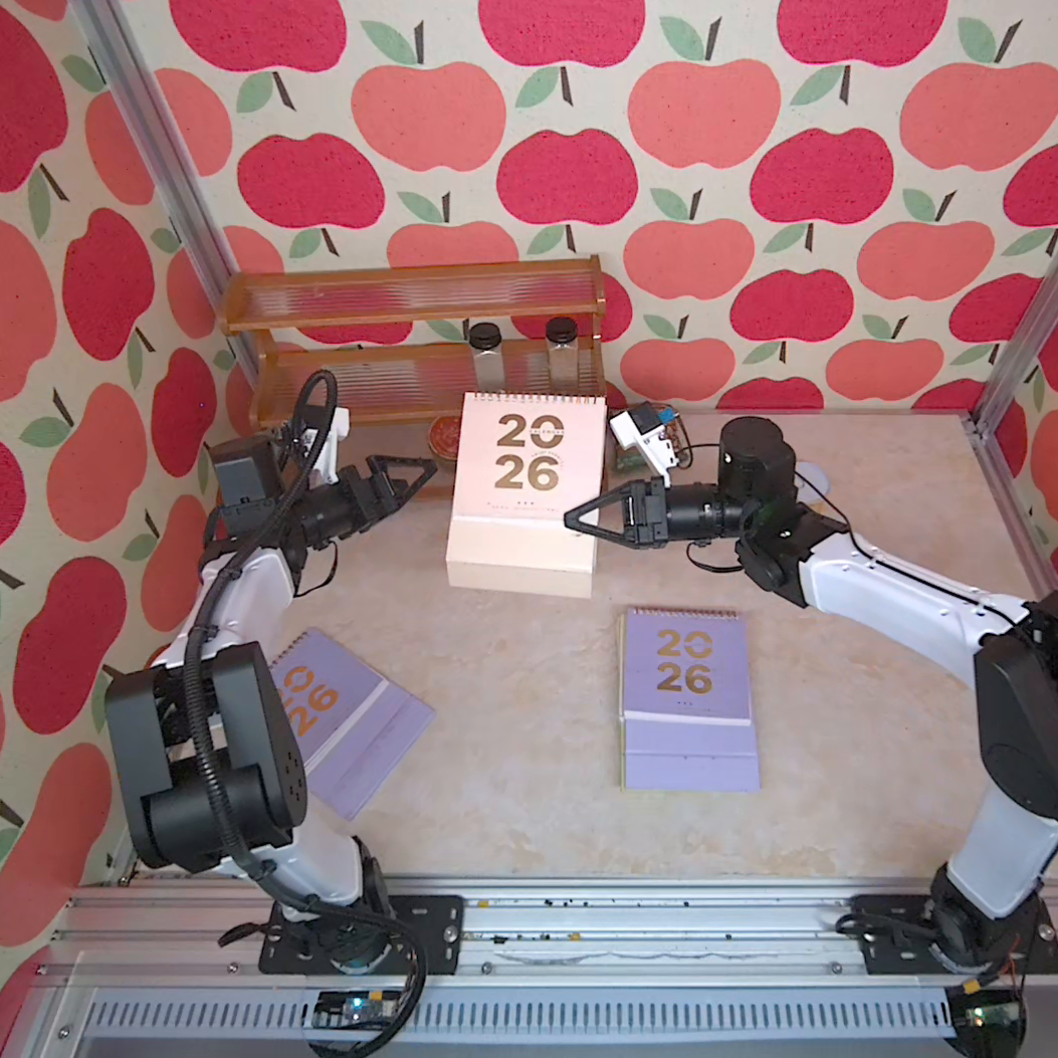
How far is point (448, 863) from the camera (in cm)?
80.7
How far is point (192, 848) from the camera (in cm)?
45.6
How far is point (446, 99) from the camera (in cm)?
89.0
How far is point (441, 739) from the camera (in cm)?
88.8
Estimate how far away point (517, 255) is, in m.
1.05
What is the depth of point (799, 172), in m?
0.96
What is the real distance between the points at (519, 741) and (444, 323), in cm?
62.2
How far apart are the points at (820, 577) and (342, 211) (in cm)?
78.6
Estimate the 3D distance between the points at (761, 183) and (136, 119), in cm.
76.6
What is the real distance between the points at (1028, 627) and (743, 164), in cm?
69.0
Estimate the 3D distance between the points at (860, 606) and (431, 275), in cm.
71.9
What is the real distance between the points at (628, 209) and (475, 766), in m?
0.75
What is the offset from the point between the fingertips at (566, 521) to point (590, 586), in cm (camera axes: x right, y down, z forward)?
2.4, 6.4, -0.5
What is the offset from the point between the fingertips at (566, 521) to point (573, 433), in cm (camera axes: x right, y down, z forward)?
0.7, -9.1, 1.4
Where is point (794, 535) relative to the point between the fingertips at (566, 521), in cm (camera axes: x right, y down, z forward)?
21.2, 0.8, -7.0
